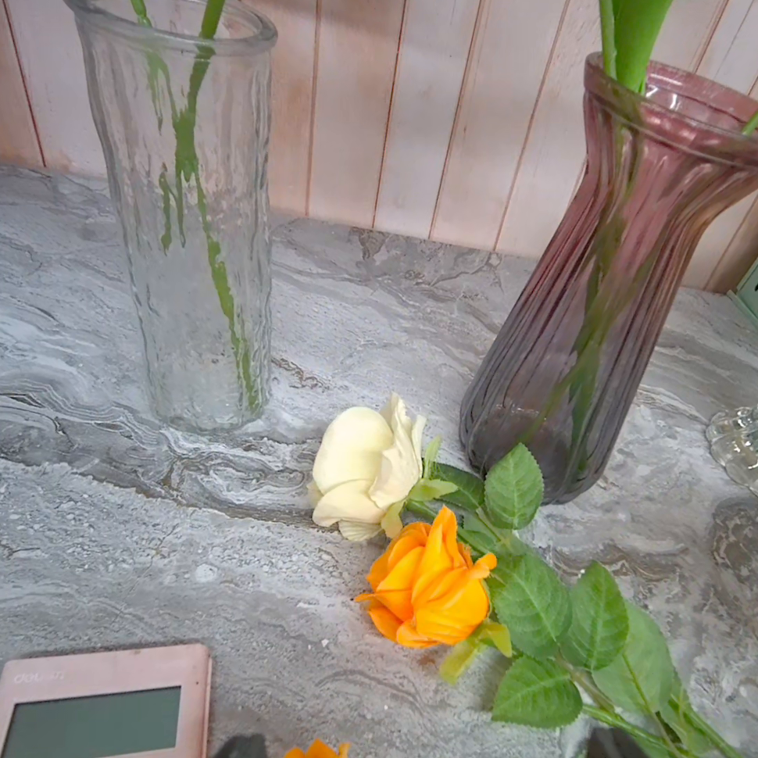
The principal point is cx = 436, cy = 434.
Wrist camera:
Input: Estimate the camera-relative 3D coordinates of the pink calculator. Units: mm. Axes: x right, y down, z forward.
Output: [-127, 104, 201]
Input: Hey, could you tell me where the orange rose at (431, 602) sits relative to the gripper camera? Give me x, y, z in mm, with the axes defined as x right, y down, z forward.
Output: [2, 61, 225]
